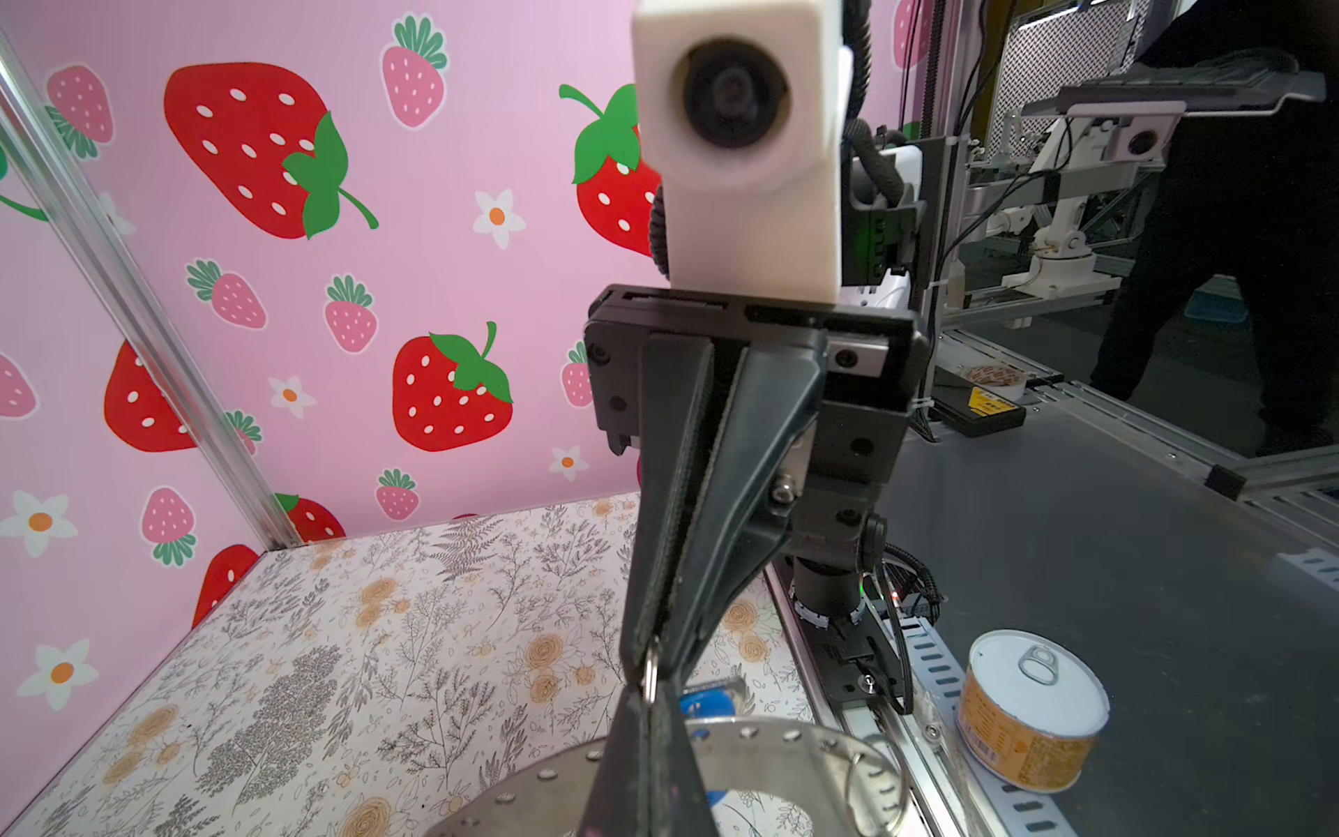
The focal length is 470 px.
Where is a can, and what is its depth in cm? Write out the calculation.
Location: (1034, 710)
Edge pixels: (993, 772), (1059, 645)
Span in pixels = √((1059 − 993)² + (772 − 645)²) = 143 px
Actual span ≈ 9.6 cm
Depth = focal length × actual span / span in pixels = 470 × 9.6 / 143 = 31.6 cm
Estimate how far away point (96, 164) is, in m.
0.534
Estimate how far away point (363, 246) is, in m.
0.583
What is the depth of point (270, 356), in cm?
63.8
